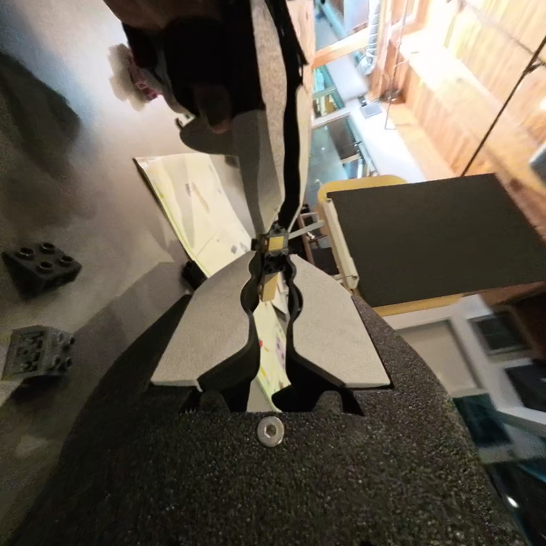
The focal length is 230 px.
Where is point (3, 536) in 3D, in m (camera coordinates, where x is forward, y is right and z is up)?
(0.065, -0.077, -0.075)

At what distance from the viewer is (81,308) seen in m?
0.103

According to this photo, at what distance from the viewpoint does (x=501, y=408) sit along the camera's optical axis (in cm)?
281.1

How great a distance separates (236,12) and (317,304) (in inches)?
4.43

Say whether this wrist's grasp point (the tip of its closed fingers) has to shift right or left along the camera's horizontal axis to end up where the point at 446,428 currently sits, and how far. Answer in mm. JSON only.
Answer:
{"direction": "right", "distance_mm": 41}

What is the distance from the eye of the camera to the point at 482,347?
304.8 centimetres

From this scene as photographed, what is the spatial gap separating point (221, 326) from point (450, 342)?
13.515ft

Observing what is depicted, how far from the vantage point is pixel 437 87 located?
3.255 metres

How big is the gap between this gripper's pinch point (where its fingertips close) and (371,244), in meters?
0.405

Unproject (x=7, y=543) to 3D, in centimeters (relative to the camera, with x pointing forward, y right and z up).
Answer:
(6.7, -7.7, -7.9)

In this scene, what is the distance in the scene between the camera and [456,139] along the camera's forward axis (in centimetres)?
363.6

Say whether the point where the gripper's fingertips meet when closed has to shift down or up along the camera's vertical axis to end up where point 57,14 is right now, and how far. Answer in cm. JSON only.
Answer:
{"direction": "up", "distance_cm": 14.2}

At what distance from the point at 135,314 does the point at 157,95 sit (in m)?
0.205

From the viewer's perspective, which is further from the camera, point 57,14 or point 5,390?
point 57,14

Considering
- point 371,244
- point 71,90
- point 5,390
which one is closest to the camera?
point 5,390

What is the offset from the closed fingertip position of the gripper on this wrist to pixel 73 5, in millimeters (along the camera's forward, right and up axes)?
(5, -129, 163)

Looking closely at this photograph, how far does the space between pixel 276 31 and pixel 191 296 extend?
122mm

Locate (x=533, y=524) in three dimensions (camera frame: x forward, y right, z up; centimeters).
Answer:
(312.0, 355.4, -342.2)

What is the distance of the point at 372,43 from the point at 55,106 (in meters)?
5.683

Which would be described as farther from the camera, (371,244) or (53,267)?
(371,244)

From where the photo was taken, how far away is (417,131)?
4426 millimetres

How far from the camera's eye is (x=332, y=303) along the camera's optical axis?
0.091 meters

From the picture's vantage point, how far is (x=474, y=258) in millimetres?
479

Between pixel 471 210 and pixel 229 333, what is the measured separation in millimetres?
678

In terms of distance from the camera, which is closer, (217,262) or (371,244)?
(217,262)

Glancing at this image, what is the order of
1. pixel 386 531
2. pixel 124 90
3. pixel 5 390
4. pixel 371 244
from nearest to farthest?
pixel 386 531
pixel 5 390
pixel 124 90
pixel 371 244

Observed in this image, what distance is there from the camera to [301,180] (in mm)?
141
